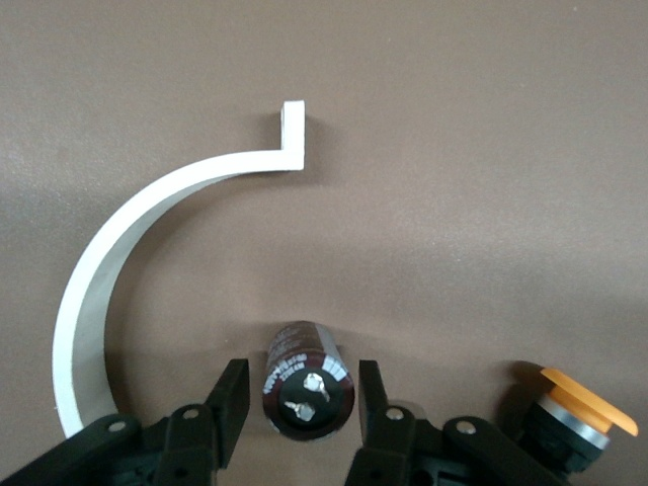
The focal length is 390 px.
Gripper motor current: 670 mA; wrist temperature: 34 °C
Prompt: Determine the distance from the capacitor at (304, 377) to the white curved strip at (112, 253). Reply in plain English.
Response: Around 0.082 m, point to point.

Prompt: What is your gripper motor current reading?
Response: 670 mA

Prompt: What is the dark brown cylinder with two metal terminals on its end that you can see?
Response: A capacitor

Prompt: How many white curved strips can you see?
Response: One

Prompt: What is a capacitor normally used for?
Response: Storing electrical charge

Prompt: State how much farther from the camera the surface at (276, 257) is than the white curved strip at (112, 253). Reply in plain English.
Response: My estimate is 0.026 m.

